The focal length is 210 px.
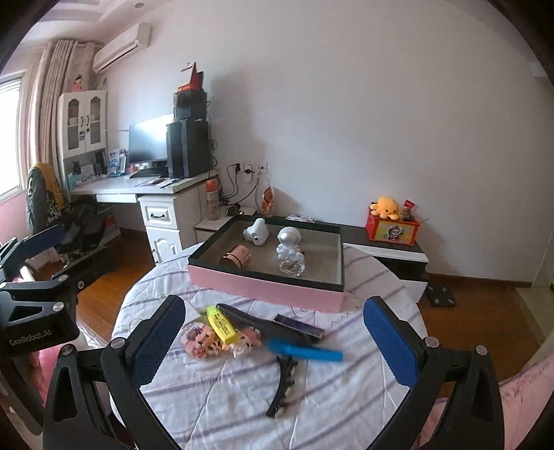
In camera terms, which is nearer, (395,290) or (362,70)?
(395,290)

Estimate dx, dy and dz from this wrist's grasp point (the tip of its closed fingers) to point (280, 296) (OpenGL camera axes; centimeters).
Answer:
(1.3, -5.9, -20.8)

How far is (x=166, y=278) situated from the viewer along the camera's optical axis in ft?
1.261

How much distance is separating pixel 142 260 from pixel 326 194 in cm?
158.5

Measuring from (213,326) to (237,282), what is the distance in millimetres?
96

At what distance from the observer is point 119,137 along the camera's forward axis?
1547 millimetres

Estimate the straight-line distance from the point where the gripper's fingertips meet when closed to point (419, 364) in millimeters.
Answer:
93

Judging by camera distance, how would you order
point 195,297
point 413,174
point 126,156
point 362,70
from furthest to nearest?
point 126,156 > point 413,174 > point 362,70 > point 195,297

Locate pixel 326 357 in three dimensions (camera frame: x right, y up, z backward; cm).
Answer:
(6.9, -15.4, -23.6)

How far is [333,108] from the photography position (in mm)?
1117

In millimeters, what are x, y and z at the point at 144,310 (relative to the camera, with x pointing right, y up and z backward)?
(-219, -125, -303)

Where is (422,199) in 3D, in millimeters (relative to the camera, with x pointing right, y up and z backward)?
(1042, 258, -1197)

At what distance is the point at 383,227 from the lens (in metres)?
1.155

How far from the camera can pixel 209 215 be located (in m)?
1.346

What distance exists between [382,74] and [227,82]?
1045 millimetres

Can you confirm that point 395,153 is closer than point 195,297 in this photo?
No

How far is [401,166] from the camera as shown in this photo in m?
1.156

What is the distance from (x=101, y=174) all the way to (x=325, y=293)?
8.002 feet

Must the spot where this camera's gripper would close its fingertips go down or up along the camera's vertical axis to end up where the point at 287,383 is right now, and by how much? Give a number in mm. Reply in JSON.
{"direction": "down", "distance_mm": 137}

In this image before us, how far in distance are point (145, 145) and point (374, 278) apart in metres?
1.719

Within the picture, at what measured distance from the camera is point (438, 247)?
4.244ft

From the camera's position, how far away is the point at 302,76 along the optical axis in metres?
1.067

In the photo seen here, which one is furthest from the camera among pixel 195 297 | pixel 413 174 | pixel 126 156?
pixel 126 156

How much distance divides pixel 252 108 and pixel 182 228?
0.892 m

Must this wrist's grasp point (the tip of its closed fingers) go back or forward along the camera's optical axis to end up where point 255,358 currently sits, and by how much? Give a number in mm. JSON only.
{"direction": "forward", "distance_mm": 121}

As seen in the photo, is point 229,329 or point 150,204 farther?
point 150,204

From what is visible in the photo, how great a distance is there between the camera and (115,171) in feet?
5.317
